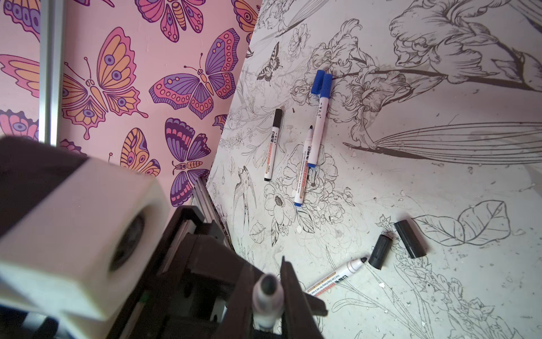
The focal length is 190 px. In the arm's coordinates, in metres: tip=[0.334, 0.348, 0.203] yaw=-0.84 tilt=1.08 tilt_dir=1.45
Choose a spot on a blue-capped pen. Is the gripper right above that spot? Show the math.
Blue-capped pen: at (319, 117)
Spot straight below the gripper: (397, 242)
Error right in the image ≈ -0.074 m
Error up in the image ≈ 0.166 m
Image right, in the arm's axes = (cos(yaw), sin(yaw)) = (cos(-0.84), sin(-0.84)) = (0.667, -0.745)
Image up, in the arm's axes = (-sin(yaw), cos(yaw)) = (0.745, 0.667)
Move = error right × image right + error up × image up = -0.074 × (0.667, -0.745) + 0.166 × (0.745, 0.667) = (0.074, 0.166) m
Target = tip + move = (0.334, 0.348) + (0.074, 0.166) = (0.408, 0.514) m
Distance to move = √(0.074² + 0.166²) = 0.182 m
Lined up (within 0.02 m)? 0.182 ≥ 0.02, so no
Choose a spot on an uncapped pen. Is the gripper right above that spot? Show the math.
Uncapped pen: at (338, 277)
Spot straight below the gripper: (397, 242)
Error right in the image ≈ -0.080 m
Error up in the image ≈ -0.048 m
Image right, in the arm's axes = (cos(yaw), sin(yaw)) = (cos(-0.84), sin(-0.84)) = (0.667, -0.745)
Image up, in the arm's axes = (-sin(yaw), cos(yaw)) = (0.745, 0.667)
Move = error right × image right + error up × image up = -0.080 × (0.667, -0.745) + (-0.048) × (0.745, 0.667) = (-0.089, 0.028) m
Target = tip + move = (0.334, 0.348) + (-0.089, 0.028) = (0.245, 0.376) m
Distance to move = √((-0.089)² + 0.028²) = 0.093 m
Lined up (within 0.02 m)? 0.093 ≥ 0.02, so no
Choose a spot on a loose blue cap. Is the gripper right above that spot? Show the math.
Loose blue cap: at (316, 82)
Spot straight below the gripper: (397, 242)
Error right in the image ≈ -0.073 m
Error up in the image ≈ 0.224 m
Image right, in the arm's axes = (cos(yaw), sin(yaw)) = (cos(-0.84), sin(-0.84)) = (0.667, -0.745)
Image up, in the arm's axes = (-sin(yaw), cos(yaw)) = (0.745, 0.667)
Move = error right × image right + error up × image up = -0.073 × (0.667, -0.745) + 0.224 × (0.745, 0.667) = (0.118, 0.204) m
Target = tip + move = (0.334, 0.348) + (0.118, 0.204) = (0.452, 0.552) m
Distance to move = √(0.118² + 0.204²) = 0.236 m
Lined up (within 0.02 m)? 0.236 ≥ 0.02, so no
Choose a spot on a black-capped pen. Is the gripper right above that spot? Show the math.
Black-capped pen: at (273, 144)
Spot straight below the gripper: (397, 242)
Error right in the image ≈ -0.189 m
Error up in the image ≈ 0.158 m
Image right, in the arm's axes = (cos(yaw), sin(yaw)) = (cos(-0.84), sin(-0.84)) = (0.667, -0.745)
Image up, in the arm's axes = (-sin(yaw), cos(yaw)) = (0.745, 0.667)
Move = error right × image right + error up × image up = -0.189 × (0.667, -0.745) + 0.158 × (0.745, 0.667) = (-0.008, 0.246) m
Target = tip + move = (0.334, 0.348) + (-0.008, 0.246) = (0.326, 0.594) m
Distance to move = √((-0.008)² + 0.246²) = 0.246 m
Lined up (within 0.02 m)? 0.246 ≥ 0.02, so no
